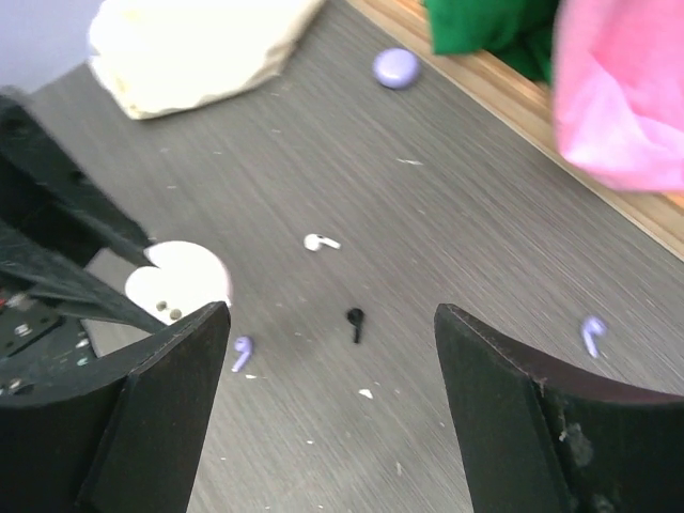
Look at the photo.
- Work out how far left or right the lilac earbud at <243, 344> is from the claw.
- 8.4 cm to the left
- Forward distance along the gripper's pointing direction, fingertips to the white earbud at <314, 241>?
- About 20.3 cm
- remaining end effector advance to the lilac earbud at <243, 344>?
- About 10.8 cm
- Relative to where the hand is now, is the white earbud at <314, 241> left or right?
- Left
